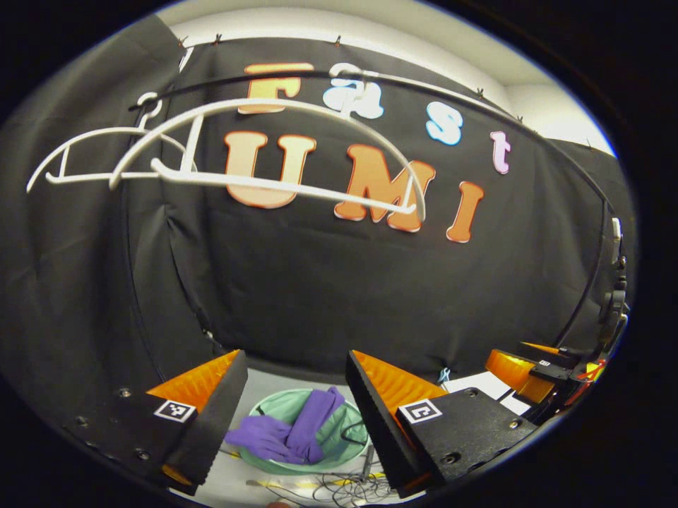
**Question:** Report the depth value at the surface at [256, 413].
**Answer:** Its depth is about 496mm.

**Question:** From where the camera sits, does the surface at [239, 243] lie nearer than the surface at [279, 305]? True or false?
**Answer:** True.

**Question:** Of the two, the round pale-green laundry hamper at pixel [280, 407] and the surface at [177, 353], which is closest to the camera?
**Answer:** The round pale-green laundry hamper at pixel [280, 407] is the nearer one.

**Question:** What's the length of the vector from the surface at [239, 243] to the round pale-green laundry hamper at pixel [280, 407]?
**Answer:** Roughly 731mm in a straight line.

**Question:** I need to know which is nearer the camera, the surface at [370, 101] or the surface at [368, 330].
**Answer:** Closer: the surface at [370, 101]

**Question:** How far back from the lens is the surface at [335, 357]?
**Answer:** Depth: 1130mm.

